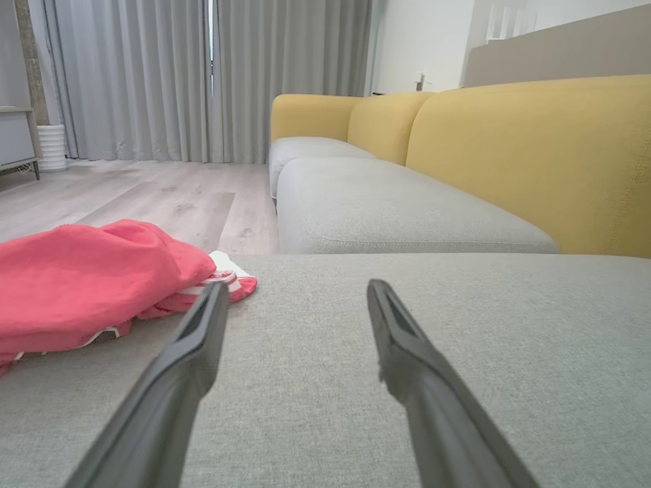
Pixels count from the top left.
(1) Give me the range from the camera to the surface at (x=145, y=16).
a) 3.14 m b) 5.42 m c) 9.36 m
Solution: a
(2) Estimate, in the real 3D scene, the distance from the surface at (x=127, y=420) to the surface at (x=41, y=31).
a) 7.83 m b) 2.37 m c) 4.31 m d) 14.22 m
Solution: c
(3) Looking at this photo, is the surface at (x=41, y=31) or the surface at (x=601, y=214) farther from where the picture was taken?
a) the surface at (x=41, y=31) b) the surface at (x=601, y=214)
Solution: a
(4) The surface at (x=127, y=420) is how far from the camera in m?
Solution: 0.06 m
